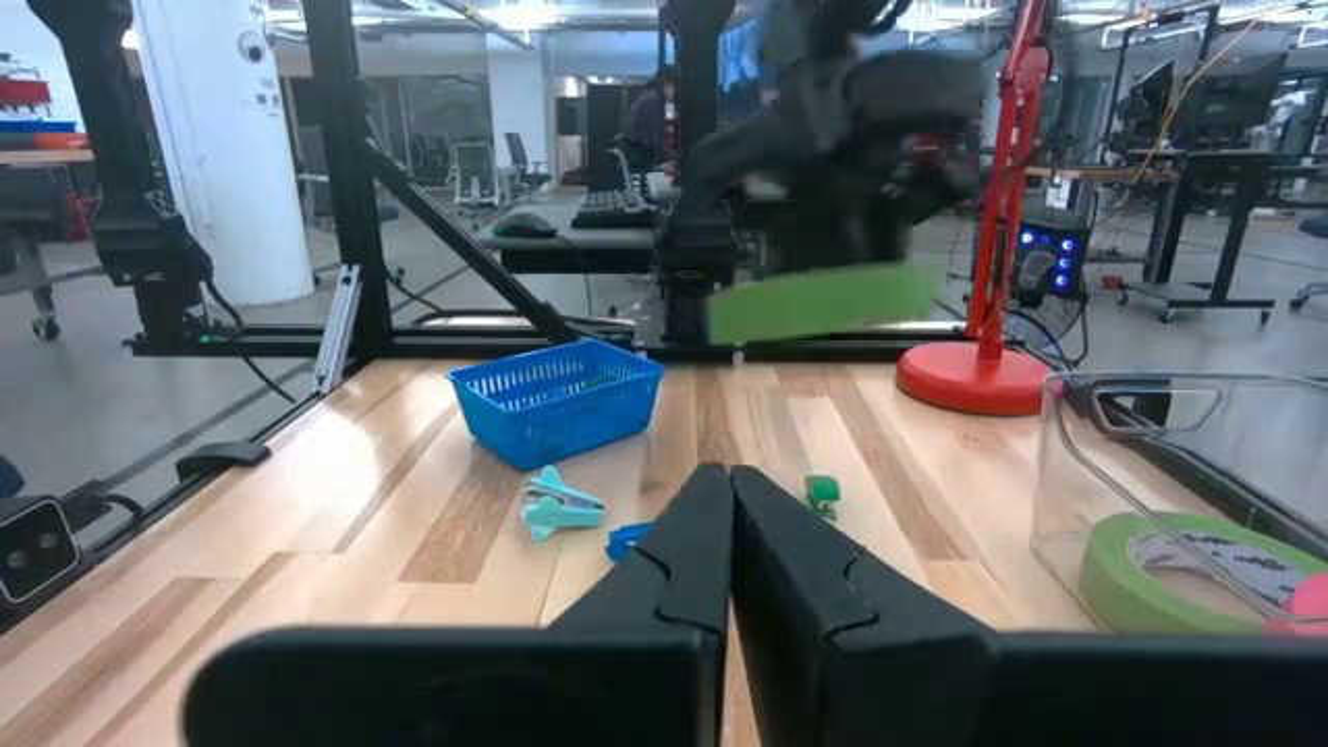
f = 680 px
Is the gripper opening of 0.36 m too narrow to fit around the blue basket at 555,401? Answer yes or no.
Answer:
No
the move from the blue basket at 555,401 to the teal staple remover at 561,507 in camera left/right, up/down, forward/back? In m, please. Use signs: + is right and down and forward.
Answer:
(0.015, 0.065, -0.068)
